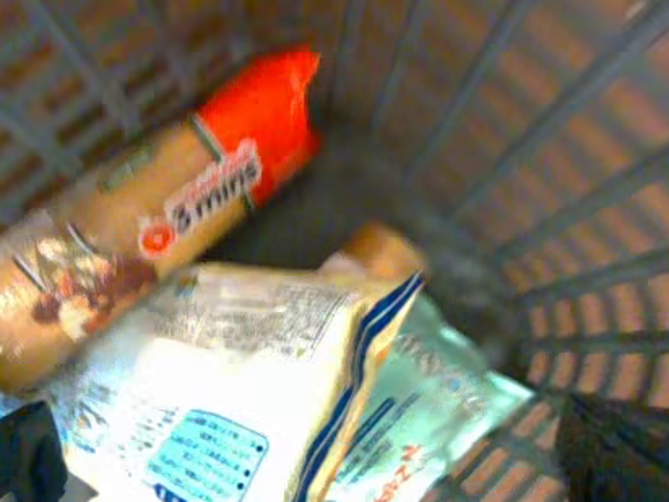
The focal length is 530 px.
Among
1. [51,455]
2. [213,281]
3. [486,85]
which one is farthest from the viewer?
[213,281]

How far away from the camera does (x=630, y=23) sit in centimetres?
15.1

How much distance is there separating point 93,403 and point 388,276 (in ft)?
0.520

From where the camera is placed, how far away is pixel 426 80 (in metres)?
0.243

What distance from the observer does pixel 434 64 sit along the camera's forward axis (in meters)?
0.230

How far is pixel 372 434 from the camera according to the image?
26.7 centimetres

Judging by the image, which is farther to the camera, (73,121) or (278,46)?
(278,46)

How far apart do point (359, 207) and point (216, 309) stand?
0.112m

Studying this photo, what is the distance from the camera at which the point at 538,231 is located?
0.255 meters

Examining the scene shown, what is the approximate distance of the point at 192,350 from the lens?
0.817 ft

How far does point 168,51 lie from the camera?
0.233 m

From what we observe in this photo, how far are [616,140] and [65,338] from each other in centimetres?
25.3

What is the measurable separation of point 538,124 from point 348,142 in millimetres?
141

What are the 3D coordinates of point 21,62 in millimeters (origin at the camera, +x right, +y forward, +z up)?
(-115, 186, 69)

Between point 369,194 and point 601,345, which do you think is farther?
point 369,194

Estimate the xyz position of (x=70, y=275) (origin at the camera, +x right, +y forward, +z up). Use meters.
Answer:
(-0.126, 0.246, -0.012)

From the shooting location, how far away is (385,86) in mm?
272

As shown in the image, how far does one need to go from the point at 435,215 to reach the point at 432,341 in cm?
7.8

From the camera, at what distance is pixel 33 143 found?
219 mm

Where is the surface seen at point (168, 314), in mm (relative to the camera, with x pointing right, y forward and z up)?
(-85, 267, -32)

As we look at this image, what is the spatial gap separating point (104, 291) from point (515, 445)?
21.0 centimetres

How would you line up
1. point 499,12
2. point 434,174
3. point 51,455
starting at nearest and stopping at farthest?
point 51,455 → point 499,12 → point 434,174
